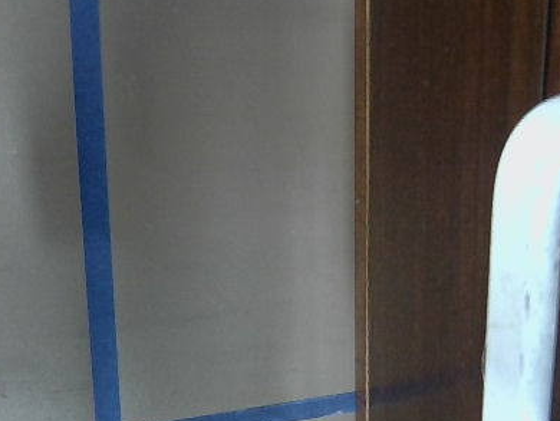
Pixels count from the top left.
* **which nearer the point at (101, 128) or the white handle seen at (527, 329):** white handle seen at (527, 329)
* **the point at (547, 315) distance to camera (inches):** 5
* **distance camera to the point at (207, 210) (inches):** 11
* **closer to viewer the point at (530, 142) vs the point at (428, 174):** point at (530, 142)
* **estimated 3D distance, the point at (341, 349) to the white handle seen at (527, 329) (inches):** 7
* **direct distance the point at (405, 374)–the point at (101, 128) (inches):** 6
